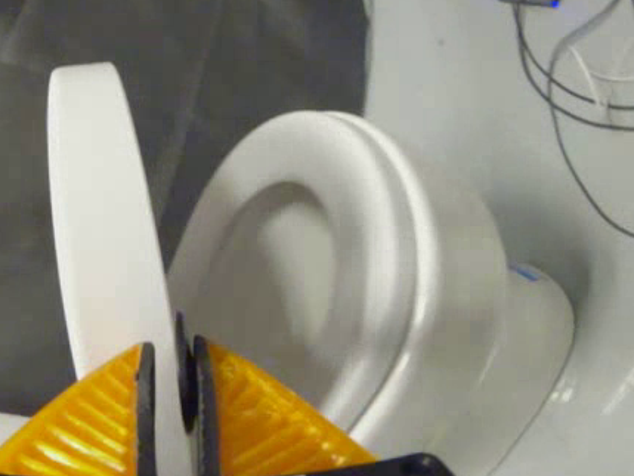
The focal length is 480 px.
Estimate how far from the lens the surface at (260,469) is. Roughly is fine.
roughly 0.09 meters
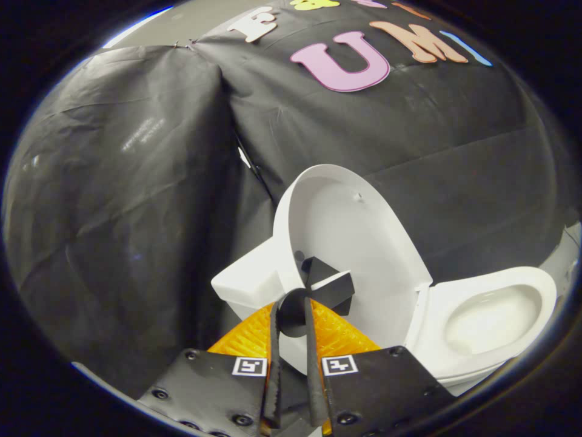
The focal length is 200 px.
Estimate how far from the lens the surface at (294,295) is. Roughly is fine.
roughly 0.13 meters
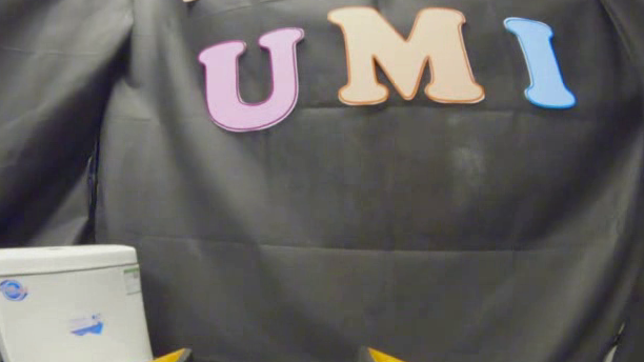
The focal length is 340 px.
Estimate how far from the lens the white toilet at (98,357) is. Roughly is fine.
roughly 0.51 meters
